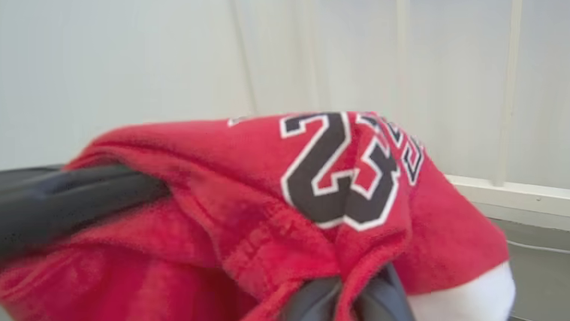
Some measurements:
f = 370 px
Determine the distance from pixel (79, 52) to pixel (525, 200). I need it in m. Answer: 0.993 m
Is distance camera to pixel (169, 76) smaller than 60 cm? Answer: No
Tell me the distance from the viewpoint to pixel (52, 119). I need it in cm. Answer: 92.7 cm
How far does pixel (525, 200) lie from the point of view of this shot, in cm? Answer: 63.7 cm
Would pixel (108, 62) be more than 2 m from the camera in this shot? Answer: No
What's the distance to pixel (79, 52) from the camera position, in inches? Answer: 35.5 in
